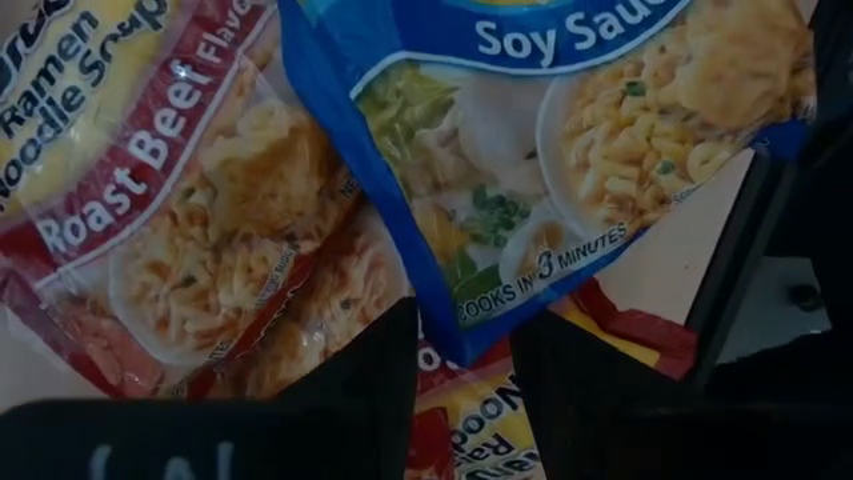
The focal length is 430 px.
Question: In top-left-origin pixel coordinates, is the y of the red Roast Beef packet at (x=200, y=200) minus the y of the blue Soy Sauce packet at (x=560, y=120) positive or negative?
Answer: positive

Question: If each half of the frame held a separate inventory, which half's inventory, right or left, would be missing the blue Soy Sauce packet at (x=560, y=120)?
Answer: left

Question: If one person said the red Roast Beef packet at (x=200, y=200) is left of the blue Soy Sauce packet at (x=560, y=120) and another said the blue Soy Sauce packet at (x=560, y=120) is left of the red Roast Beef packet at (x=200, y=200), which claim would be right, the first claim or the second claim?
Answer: the first claim

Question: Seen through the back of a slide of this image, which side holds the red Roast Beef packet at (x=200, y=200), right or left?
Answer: right

